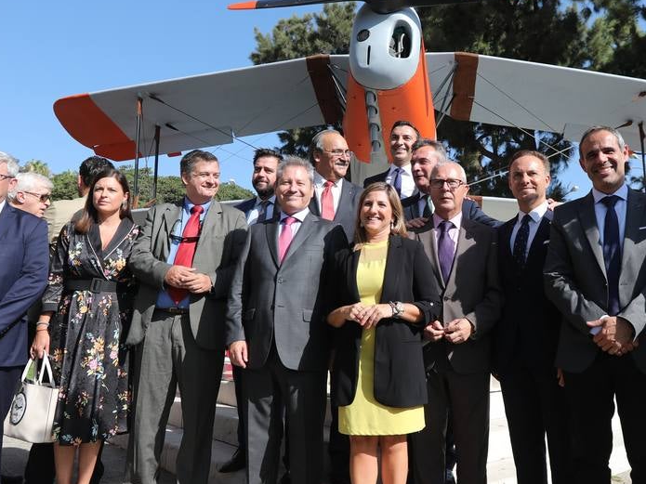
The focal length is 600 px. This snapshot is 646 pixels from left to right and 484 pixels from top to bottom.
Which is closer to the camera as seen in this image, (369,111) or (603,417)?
(603,417)

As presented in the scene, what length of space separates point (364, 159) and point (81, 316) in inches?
163

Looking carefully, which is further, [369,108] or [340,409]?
[369,108]

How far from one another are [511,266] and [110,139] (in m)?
8.67

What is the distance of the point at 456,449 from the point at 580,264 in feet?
3.29

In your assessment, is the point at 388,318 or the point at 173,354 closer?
the point at 388,318

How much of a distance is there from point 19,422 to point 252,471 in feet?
4.16

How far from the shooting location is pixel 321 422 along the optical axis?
2819mm

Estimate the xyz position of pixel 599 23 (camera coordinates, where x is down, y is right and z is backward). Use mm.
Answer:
(-5662, 7154, -14466)

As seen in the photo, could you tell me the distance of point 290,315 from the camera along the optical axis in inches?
112

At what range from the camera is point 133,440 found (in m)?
3.24

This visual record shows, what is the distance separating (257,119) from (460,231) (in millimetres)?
7603

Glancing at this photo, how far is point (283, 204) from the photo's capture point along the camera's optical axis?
3.07m

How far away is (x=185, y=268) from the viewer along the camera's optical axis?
3182 millimetres

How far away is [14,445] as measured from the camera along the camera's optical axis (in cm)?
526

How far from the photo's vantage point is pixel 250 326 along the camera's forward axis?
2.95 meters

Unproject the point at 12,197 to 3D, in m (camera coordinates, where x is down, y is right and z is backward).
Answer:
(-0.27, -1.78, -3.80)

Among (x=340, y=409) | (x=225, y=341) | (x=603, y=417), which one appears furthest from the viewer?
(x=225, y=341)

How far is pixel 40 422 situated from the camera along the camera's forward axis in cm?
326

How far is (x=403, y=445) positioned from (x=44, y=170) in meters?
43.4

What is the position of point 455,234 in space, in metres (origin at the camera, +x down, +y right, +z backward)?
(-0.04, 0.65, -2.86)

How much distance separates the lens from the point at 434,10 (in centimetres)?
1597

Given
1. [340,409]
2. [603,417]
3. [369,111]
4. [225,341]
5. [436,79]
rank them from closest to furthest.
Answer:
[603,417] → [340,409] → [225,341] → [369,111] → [436,79]
